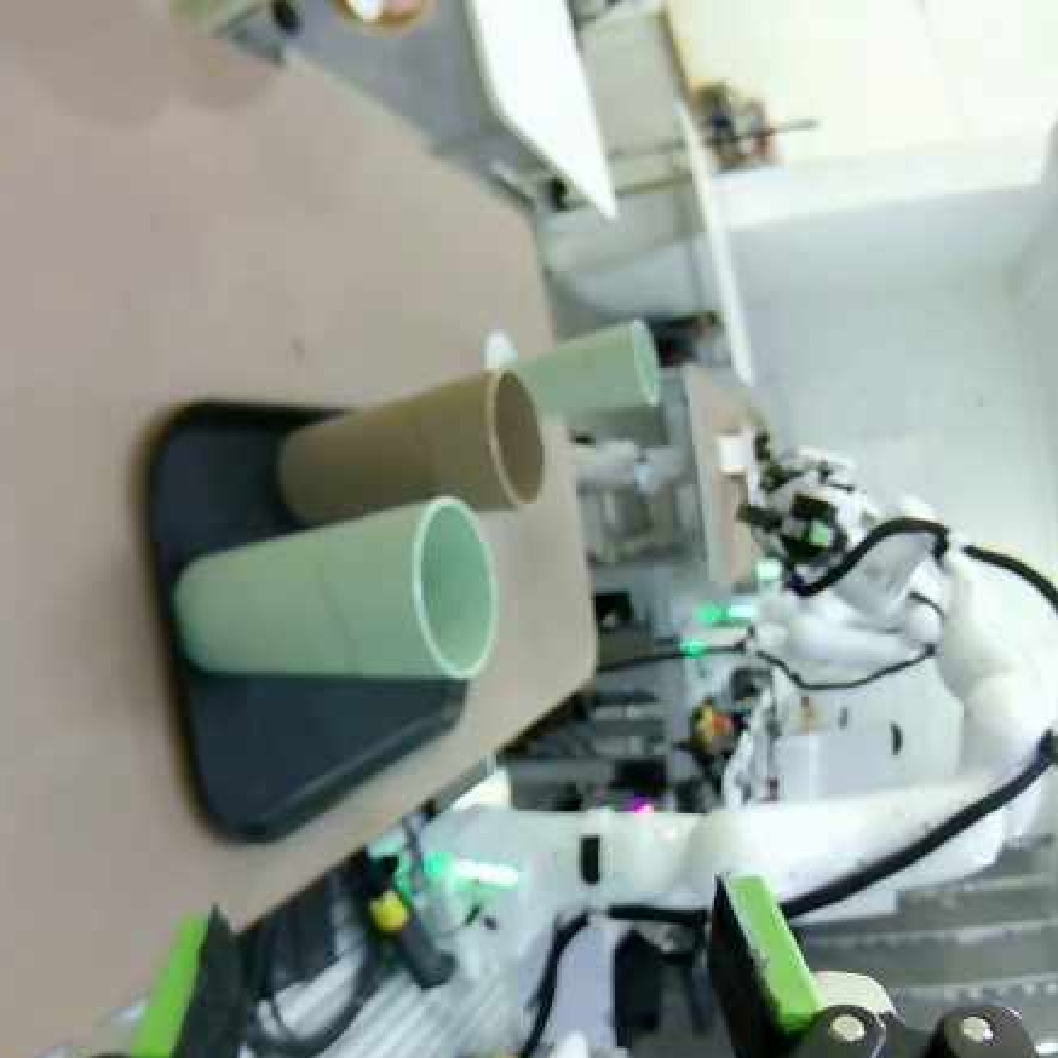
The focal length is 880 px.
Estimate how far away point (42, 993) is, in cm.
36.5
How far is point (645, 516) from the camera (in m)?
3.135
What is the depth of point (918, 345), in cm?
389.1
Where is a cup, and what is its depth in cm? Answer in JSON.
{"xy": [383, 594], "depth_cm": 39.0}
